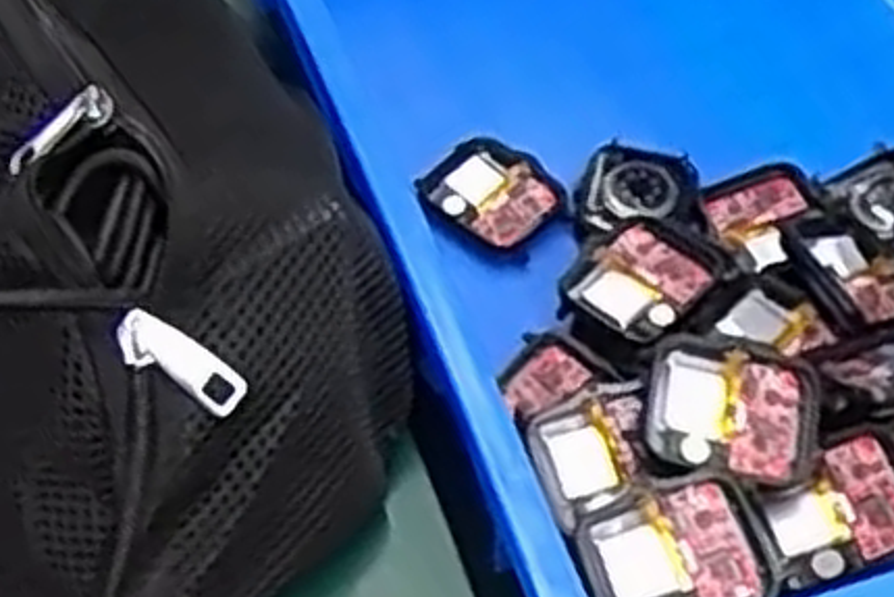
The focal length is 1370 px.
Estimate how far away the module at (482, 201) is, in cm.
46.9
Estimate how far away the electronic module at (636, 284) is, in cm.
42.1
